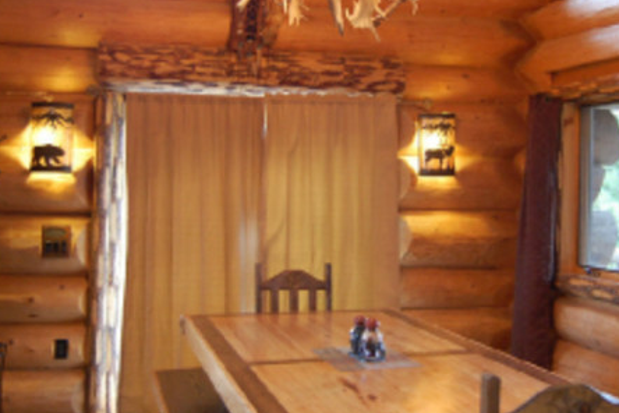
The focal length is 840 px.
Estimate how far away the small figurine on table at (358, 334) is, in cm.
363.5
